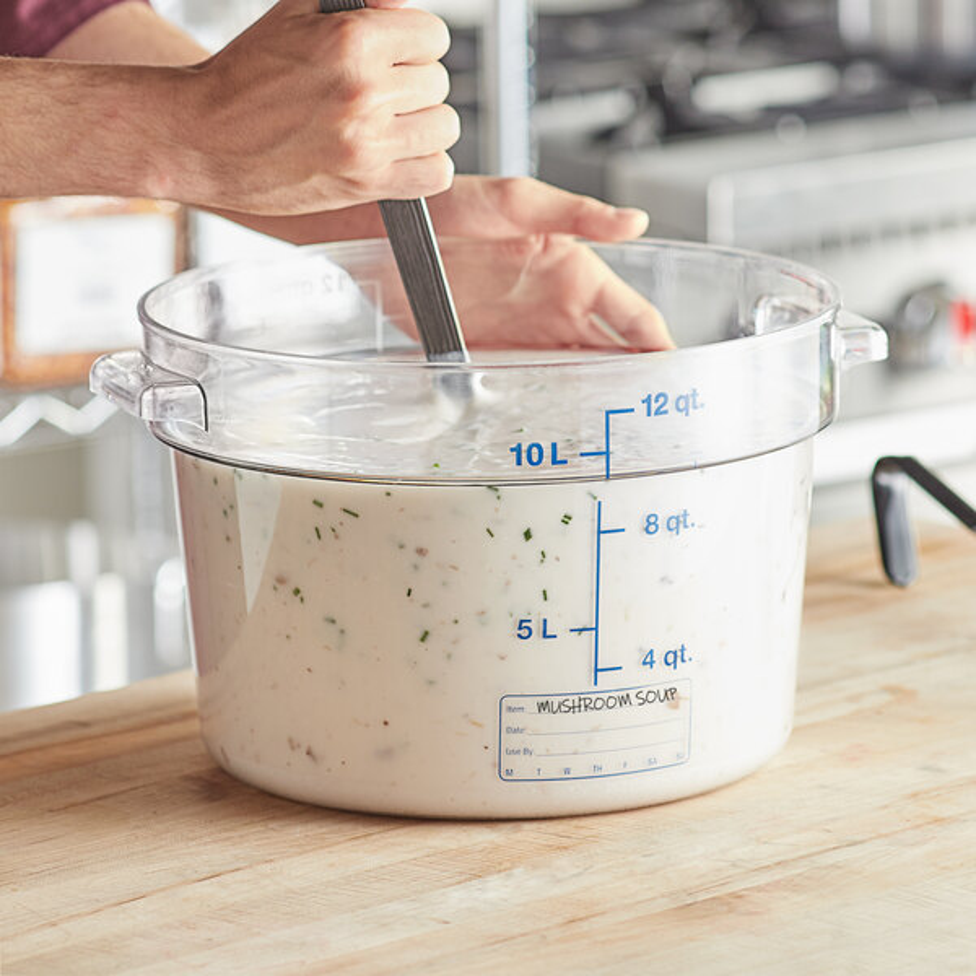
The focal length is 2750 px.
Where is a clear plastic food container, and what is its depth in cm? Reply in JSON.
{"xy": [490, 534], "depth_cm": 117.2}
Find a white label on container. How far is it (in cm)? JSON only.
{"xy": [594, 732], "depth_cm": 121.2}
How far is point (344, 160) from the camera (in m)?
1.208
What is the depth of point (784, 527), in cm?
125.1
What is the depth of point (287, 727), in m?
1.240
